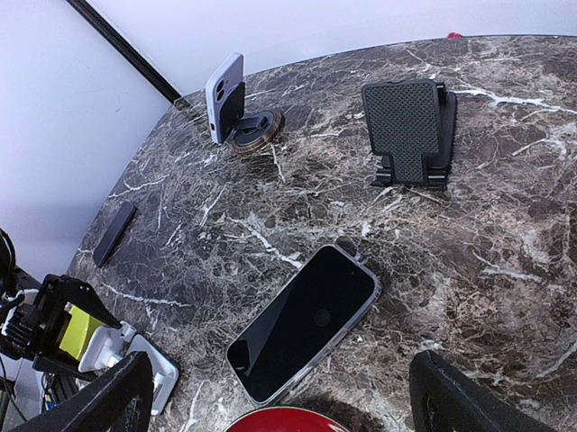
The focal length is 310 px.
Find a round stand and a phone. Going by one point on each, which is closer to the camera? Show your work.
Round stand: pixel (253, 139), depth ≈ 44.3 cm
Phone: pixel (325, 299), depth ≈ 24.9 cm
Comparison: 24.9 < 44.3
Closer: phone
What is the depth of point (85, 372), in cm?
27.1
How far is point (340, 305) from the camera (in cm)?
23.8
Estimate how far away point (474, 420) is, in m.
0.054
